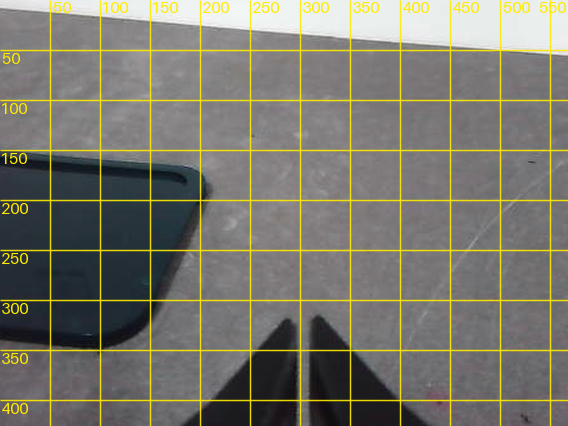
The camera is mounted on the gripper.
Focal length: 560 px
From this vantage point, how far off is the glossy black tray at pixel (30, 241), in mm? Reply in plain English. I'd say 331 mm.
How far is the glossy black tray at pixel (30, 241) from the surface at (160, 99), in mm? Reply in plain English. The distance is about 219 mm.
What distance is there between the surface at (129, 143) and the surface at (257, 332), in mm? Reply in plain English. Roughly 223 mm in a straight line.
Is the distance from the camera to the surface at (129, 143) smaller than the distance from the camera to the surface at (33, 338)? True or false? false
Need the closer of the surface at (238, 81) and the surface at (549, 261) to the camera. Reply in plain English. That's the surface at (549, 261).
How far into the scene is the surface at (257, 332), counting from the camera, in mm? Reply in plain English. It's about 282 mm away.
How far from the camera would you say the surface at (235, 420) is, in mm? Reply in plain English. Roughly 81 mm from the viewpoint.
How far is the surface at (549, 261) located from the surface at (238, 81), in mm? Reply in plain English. Roughly 341 mm in a straight line.
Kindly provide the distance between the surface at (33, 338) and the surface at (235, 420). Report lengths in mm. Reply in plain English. My estimate is 223 mm.
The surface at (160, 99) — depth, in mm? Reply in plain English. I'd say 511 mm.
